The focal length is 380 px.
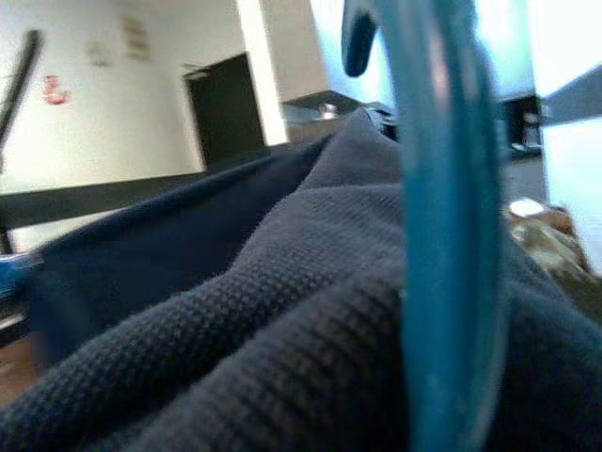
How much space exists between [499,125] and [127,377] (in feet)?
0.254

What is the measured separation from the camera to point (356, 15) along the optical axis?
0.084m

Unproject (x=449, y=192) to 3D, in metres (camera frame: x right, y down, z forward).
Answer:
(0.023, -0.004, 0.058)

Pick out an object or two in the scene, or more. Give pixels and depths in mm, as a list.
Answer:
- blue hook (451, 235): 59 mm

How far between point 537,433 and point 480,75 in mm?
61

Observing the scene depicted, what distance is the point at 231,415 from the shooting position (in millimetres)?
58

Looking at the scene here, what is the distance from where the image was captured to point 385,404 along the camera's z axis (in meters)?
0.062

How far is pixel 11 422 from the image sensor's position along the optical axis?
66mm

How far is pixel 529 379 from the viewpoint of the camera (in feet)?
0.203

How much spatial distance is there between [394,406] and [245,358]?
0.027m

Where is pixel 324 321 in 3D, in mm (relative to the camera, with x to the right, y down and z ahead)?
(4, 17, 64)

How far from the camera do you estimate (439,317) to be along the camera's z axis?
0.199 ft

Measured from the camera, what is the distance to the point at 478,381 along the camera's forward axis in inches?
2.37

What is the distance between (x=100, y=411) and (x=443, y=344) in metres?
0.062

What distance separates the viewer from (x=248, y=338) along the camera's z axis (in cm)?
7.0
